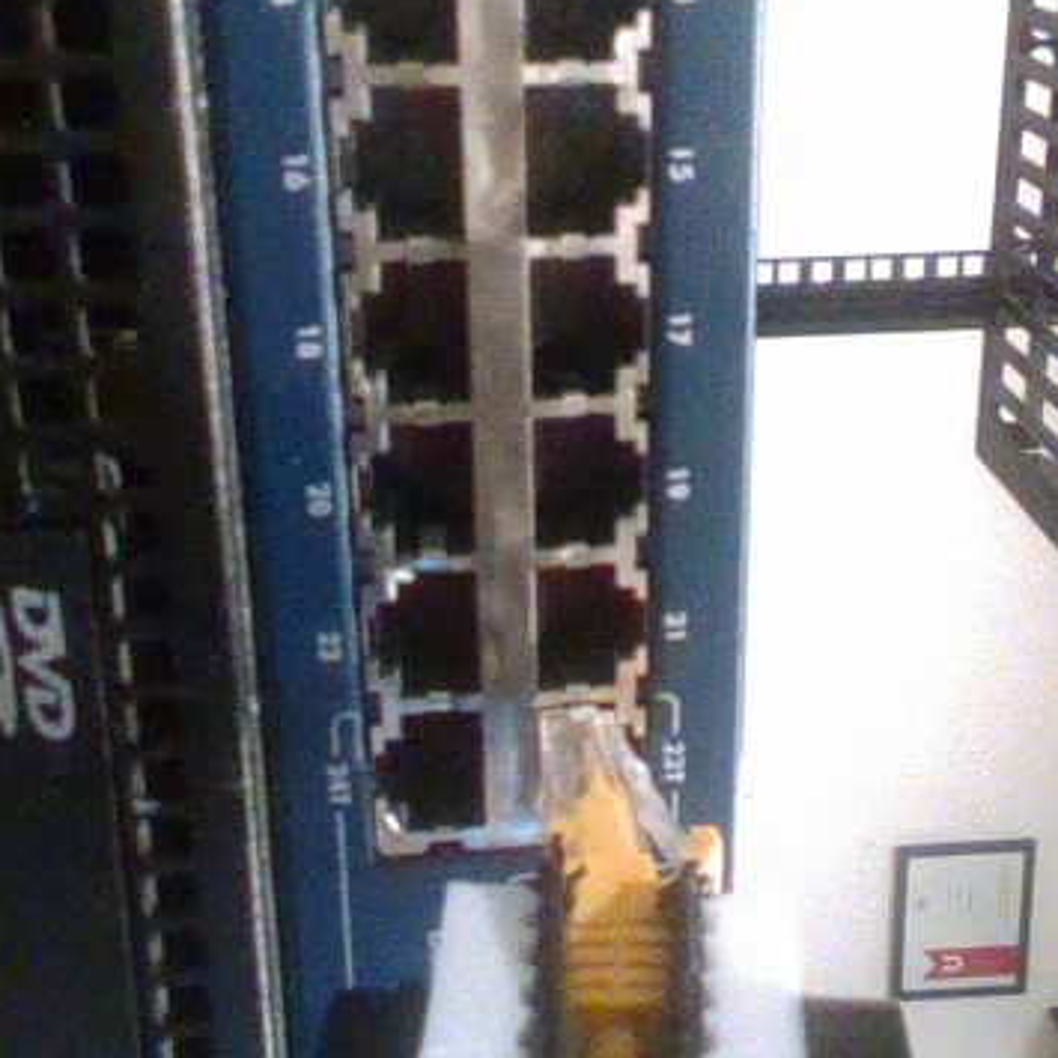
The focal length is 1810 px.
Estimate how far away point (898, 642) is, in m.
3.72
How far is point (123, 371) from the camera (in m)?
0.14
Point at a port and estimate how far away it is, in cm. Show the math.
Location: (585, 147)
Endpoints: (585, 84), (585, 233)
Size in pixels = 233 - 84 = 149 px
Real size: about 1.2 cm
Distance from the camera = focal length * real size / size in pixels = 1810 * 1.2 / 149 = 14.6 cm
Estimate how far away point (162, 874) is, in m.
0.16
